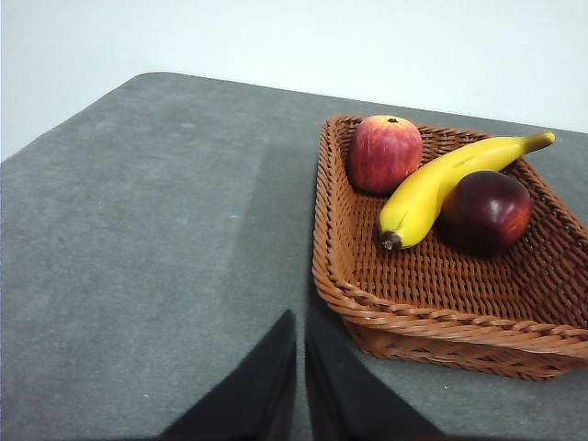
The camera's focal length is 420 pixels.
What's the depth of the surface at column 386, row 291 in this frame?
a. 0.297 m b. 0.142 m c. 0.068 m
a.
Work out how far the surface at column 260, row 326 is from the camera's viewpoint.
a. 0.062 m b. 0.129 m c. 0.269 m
c.
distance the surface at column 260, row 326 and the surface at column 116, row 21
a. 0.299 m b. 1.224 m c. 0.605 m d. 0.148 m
c.
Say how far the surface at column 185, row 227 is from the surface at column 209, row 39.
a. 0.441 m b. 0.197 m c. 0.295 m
a.
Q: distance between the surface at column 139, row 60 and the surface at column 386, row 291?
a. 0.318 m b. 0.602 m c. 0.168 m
b.
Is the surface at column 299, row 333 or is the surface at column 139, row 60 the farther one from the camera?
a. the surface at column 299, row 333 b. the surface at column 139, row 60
b.
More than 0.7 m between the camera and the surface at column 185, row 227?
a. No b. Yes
a.
